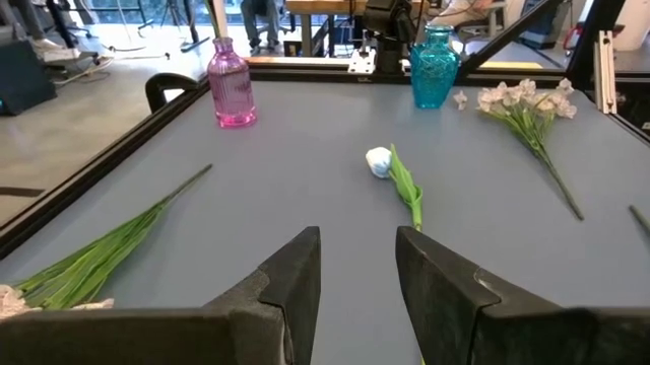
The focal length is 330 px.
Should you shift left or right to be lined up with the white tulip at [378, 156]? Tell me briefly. I'd say right.
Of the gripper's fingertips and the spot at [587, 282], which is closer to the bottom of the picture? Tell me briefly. The spot at [587, 282] is closer to the bottom edge than the gripper's fingertips.
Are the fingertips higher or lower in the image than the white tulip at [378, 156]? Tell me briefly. The fingertips are lower in the image.
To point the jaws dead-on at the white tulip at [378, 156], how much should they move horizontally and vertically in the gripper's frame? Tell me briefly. Shift 49mm right and 47mm down.
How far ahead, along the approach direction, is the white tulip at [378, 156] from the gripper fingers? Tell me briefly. Around 287mm forward.
